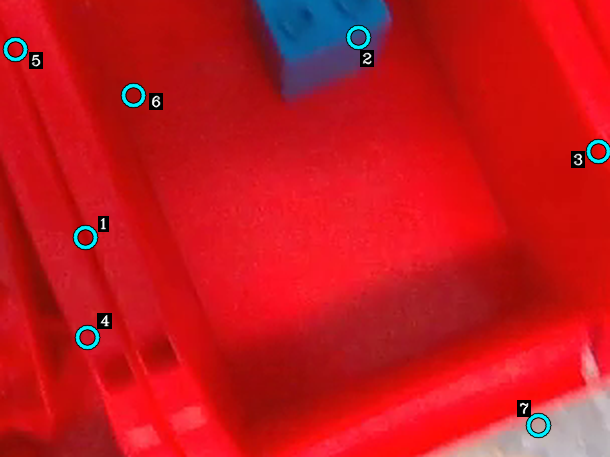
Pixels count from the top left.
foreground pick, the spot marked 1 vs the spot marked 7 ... the spot marked 1
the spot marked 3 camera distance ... 7.0 in
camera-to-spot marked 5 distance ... 6.8 in
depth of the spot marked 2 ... 8.6 in
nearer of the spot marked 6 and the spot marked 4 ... the spot marked 4
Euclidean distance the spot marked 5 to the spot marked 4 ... 2.5 in
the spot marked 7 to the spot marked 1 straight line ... 6.1 in
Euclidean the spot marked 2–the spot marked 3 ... 2.9 in
